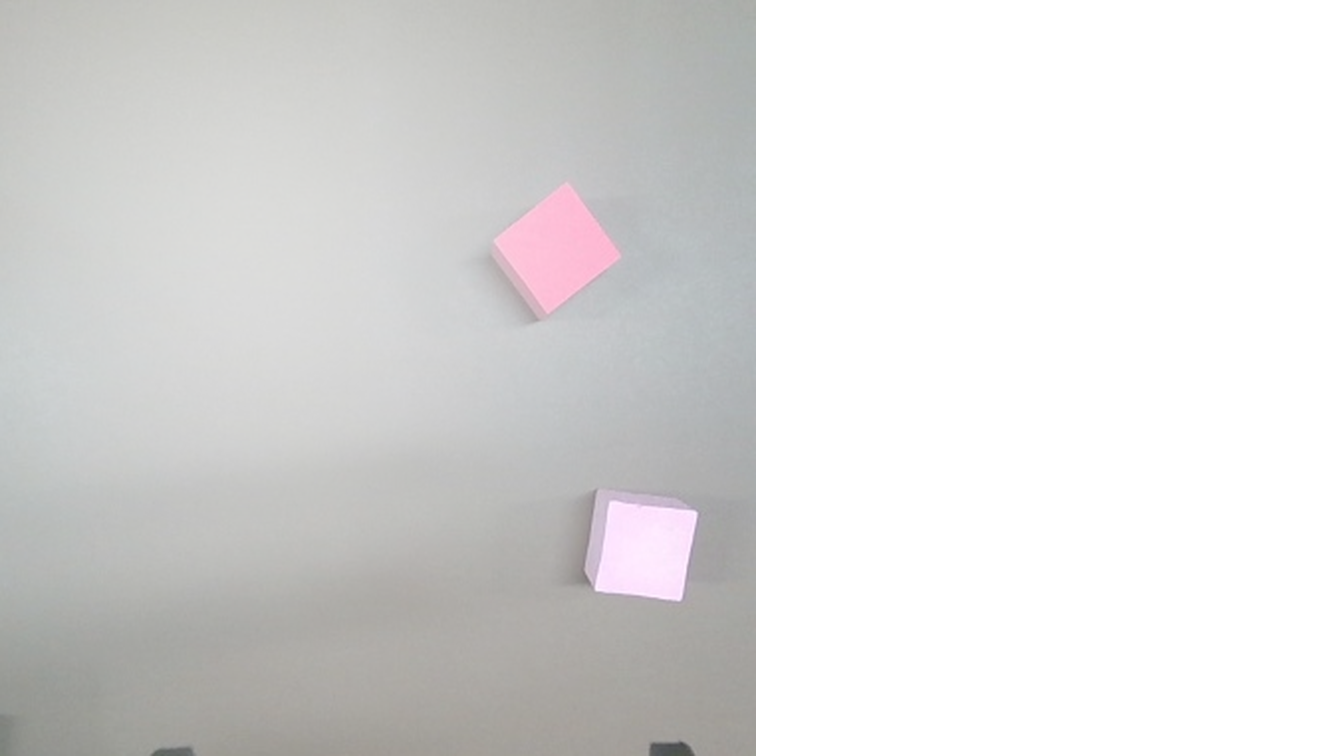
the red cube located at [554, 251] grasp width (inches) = 2.6
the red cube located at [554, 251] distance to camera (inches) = 19.2
